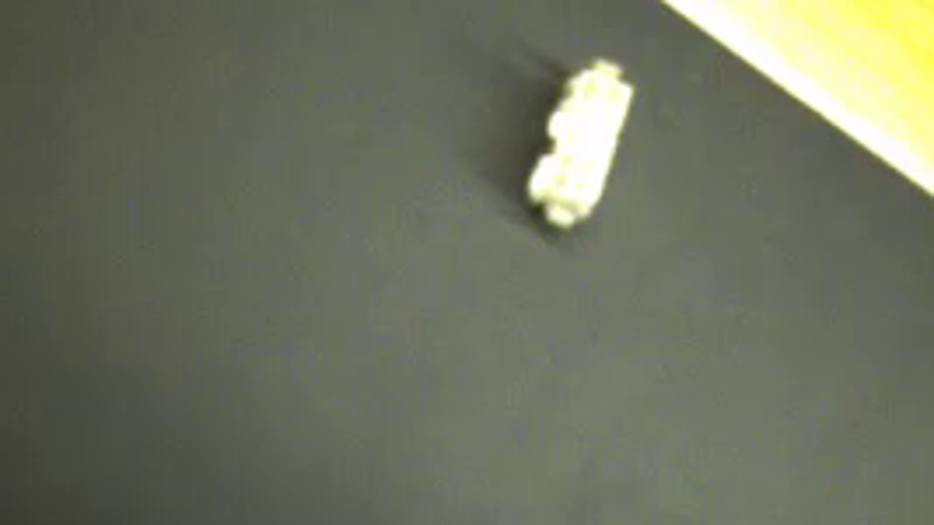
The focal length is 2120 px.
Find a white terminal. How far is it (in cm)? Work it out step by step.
Location: (596, 110)
Endpoints: (553, 225), (606, 66)
Apparent size = √((606 − 553)² + (225 − 66)²) = 168 px
Actual size ≈ 2.7 cm
Depth = focal length × actual size / apparent size = 2120 × 2.7 / 168 = 34.1 cm
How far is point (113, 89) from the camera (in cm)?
34.4
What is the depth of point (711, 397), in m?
0.361
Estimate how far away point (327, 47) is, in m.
0.348
